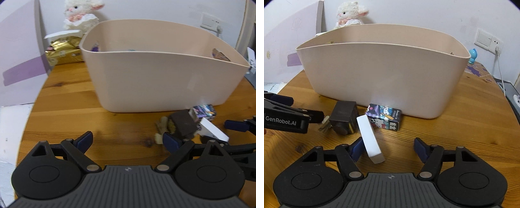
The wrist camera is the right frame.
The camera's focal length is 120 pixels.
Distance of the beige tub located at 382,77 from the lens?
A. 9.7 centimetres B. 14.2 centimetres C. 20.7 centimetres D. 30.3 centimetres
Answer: B.
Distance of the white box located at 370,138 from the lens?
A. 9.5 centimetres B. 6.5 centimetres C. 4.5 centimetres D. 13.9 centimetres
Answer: D.
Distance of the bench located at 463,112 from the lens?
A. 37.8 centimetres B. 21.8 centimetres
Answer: B.
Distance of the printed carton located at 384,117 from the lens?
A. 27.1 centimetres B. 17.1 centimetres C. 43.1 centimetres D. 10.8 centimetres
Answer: B.
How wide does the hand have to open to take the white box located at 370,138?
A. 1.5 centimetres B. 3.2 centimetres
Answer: A.
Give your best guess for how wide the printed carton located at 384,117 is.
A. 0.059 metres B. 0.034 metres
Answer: B.
